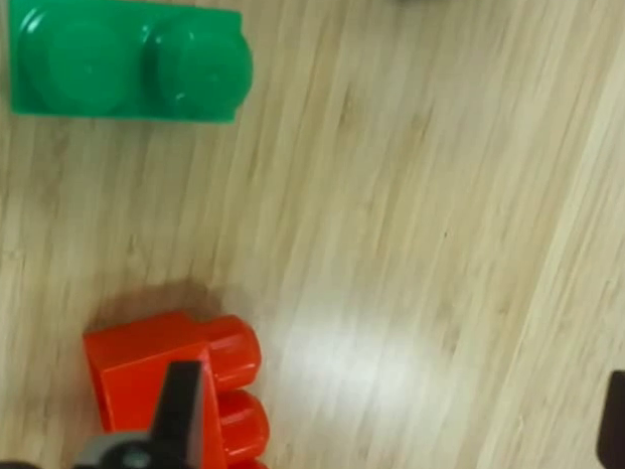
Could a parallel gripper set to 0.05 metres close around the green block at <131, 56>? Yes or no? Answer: yes
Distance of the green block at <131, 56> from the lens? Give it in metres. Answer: about 0.186 metres
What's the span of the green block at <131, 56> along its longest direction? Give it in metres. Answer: about 0.061 metres
